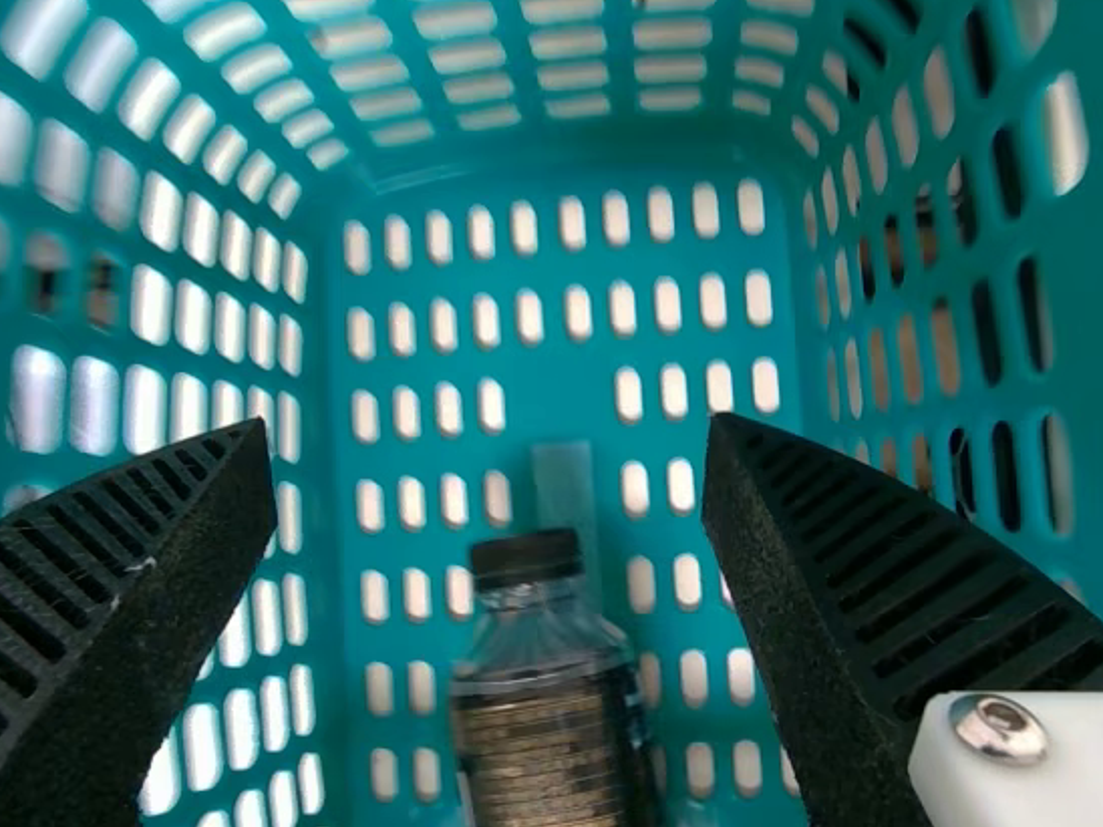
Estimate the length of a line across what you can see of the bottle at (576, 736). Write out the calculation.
Actual size: about 6.0 cm
Endpoints: (460, 759), (644, 724)
Apparent size = sqrt((644 - 460)^2 + (759 - 724)^2) = 187 px
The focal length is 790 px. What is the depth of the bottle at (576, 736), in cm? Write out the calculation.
Depth = focal length * actual size / apparent size = 790 * 6.0 / 187 = 25.3 cm
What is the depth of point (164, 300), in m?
0.238
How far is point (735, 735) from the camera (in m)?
0.307
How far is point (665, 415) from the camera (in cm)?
31.4
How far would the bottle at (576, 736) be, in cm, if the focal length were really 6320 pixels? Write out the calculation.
Depth = focal length * actual size / apparent size = 6320 * 6.0 / 187 = 202.8 cm
